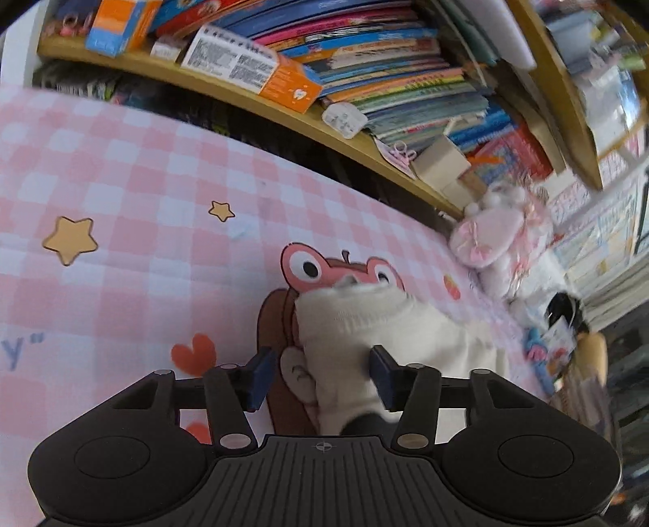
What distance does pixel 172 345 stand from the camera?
0.124m

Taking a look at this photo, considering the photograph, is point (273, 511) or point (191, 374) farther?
point (191, 374)

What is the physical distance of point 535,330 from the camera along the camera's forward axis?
473mm

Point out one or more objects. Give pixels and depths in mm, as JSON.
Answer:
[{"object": "wooden shelf", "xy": [243, 97], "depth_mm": 249}]

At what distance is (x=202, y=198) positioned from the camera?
18.0 centimetres

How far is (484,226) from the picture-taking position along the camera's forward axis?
0.401m

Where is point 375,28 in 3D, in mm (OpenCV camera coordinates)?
(60, -295, 264)

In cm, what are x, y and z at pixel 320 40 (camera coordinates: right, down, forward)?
(-0.5, -27.2, 26.7)

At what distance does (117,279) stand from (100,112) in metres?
0.146

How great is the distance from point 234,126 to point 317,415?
246 millimetres

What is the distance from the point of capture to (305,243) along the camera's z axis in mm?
219

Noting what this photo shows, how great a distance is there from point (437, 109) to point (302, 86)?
215 mm

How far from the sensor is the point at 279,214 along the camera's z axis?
0.717ft

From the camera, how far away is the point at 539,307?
0.504m

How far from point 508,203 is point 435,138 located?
147mm

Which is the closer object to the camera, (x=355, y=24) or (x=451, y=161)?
(x=355, y=24)

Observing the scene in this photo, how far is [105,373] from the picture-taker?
0.319ft

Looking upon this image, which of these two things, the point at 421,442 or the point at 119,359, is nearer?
the point at 421,442
